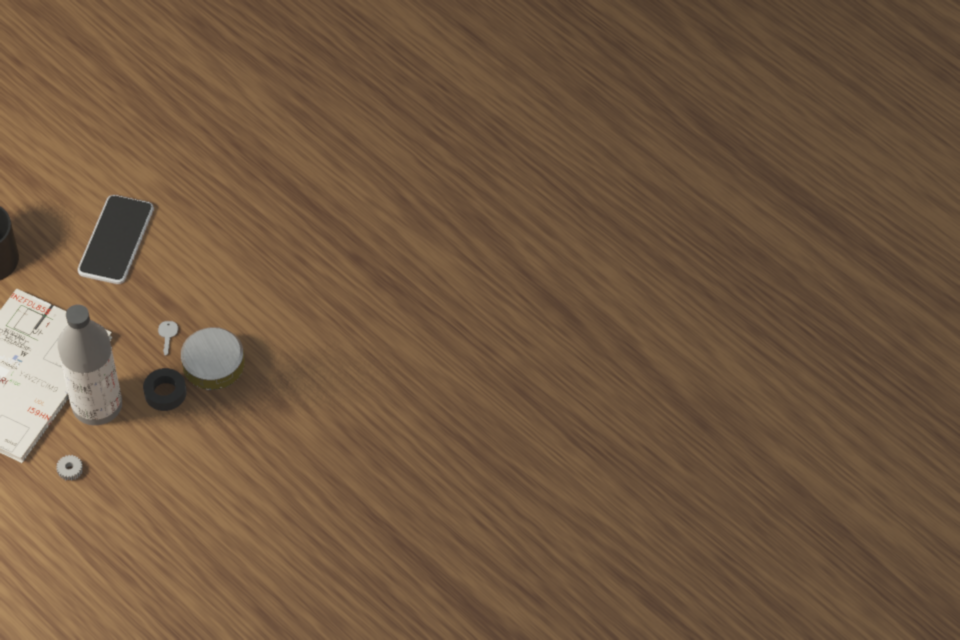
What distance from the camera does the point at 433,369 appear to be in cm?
380.1

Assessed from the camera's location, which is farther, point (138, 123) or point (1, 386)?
point (138, 123)

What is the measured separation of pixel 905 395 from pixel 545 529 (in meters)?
0.535

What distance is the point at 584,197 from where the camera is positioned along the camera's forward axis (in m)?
3.963

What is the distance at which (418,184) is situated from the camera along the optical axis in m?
3.976

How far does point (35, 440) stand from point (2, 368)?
12.2 cm

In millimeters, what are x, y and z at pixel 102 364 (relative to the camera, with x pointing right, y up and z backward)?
(-496, -58, -3646)

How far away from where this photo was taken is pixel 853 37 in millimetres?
4125

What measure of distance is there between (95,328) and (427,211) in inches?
22.21

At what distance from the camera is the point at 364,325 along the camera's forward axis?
384.2 cm

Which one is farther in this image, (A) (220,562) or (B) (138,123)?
(B) (138,123)

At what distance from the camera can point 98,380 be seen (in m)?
3.666

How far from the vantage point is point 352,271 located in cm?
389.2

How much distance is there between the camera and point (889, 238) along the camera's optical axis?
3.922m

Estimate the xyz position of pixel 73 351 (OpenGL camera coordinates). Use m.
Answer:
(-0.530, -0.041, -3.617)

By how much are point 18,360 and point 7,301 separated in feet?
0.332
